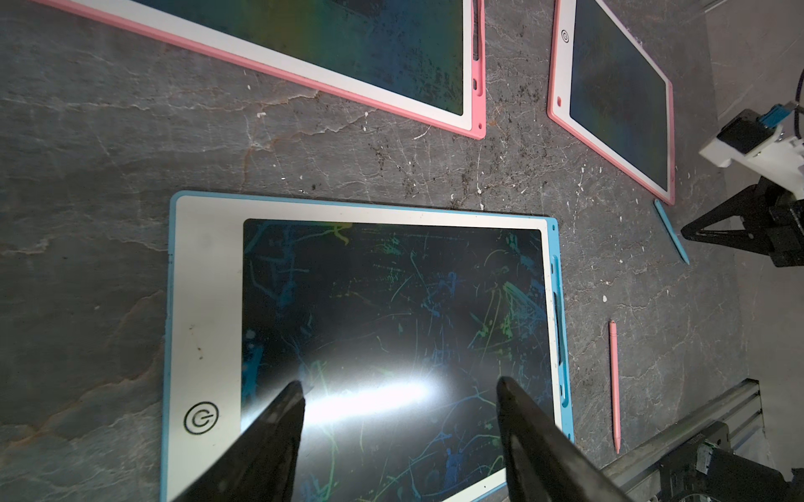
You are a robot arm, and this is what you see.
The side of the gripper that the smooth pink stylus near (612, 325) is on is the right.
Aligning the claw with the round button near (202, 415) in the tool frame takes 0.090 m left and 0.035 m down.
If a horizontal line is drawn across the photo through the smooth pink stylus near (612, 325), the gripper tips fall below it.
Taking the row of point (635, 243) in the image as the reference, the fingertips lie below it.
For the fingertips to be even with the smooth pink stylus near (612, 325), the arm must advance 0.163 m.
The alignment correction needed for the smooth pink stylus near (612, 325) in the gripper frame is 0.222 m right and 0.116 m down.
